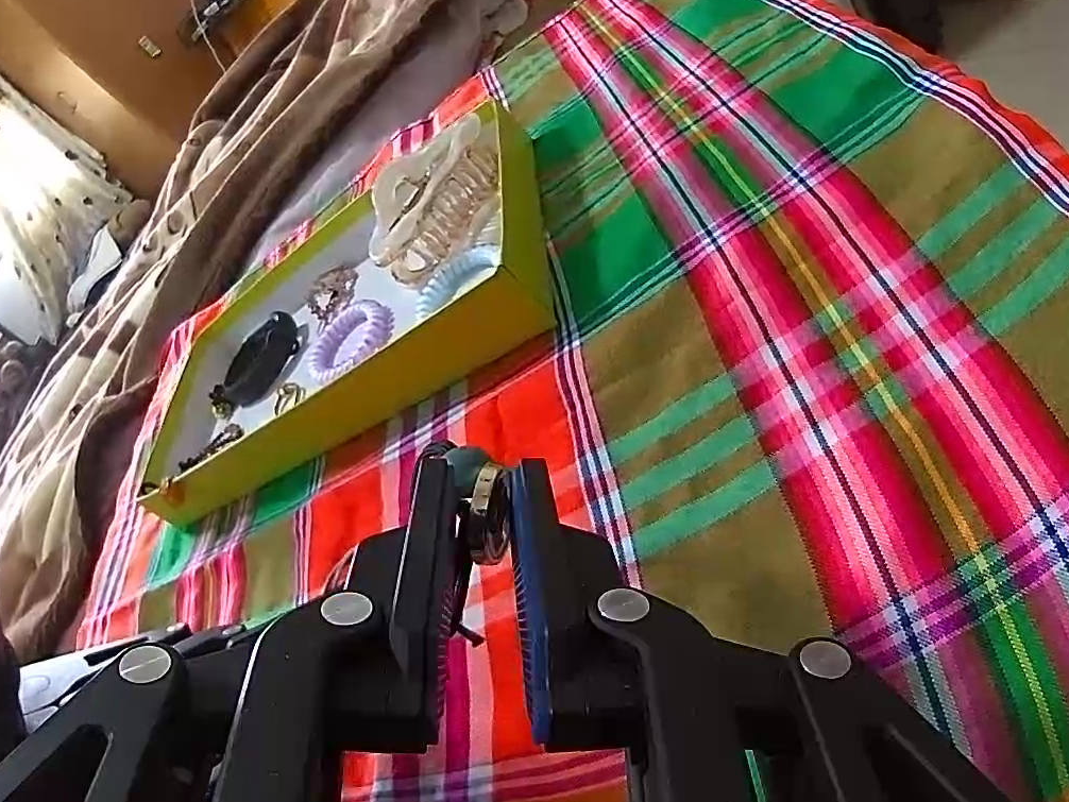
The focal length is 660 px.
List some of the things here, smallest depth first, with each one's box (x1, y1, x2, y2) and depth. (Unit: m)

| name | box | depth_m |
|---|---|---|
| yellow box | [140, 101, 554, 526] | 0.234 |
| light blue spiral hair tie | [417, 246, 499, 322] | 0.299 |
| beige hair claw clip | [370, 115, 500, 288] | 0.304 |
| purple spiral hair tie | [308, 300, 394, 383] | 0.341 |
| black hair clip | [209, 311, 300, 419] | 0.371 |

